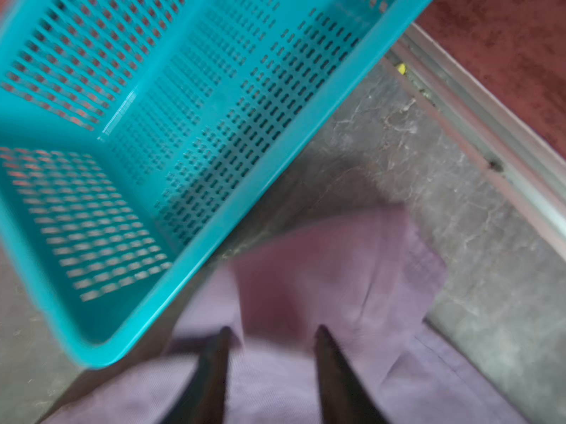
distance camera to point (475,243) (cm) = 19.5
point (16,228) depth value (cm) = 16.5
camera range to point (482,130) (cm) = 21.8
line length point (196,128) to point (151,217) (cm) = 10.3
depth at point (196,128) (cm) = 25.1
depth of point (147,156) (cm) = 26.2
